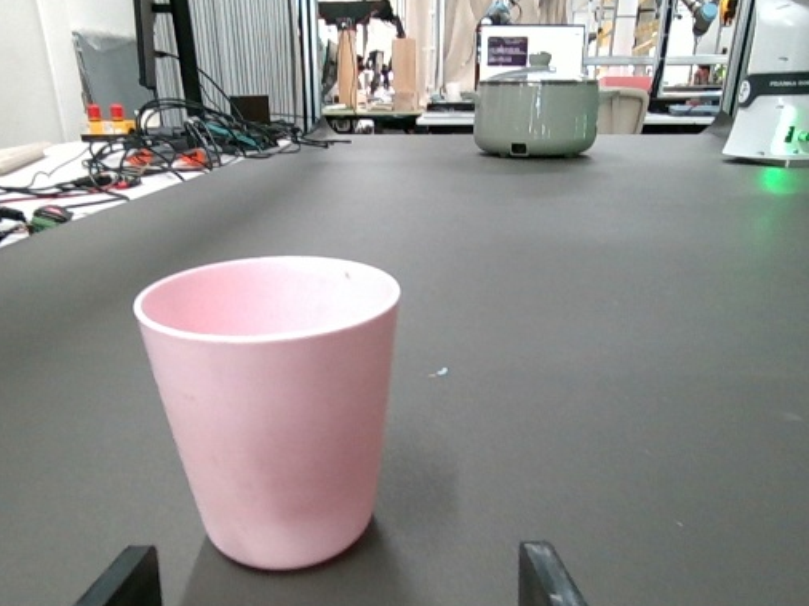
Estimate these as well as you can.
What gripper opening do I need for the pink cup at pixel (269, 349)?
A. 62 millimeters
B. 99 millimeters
A

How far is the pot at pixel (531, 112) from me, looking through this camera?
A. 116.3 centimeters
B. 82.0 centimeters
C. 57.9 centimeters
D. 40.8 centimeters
A

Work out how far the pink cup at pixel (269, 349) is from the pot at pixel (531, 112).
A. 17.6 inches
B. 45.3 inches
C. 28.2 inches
B

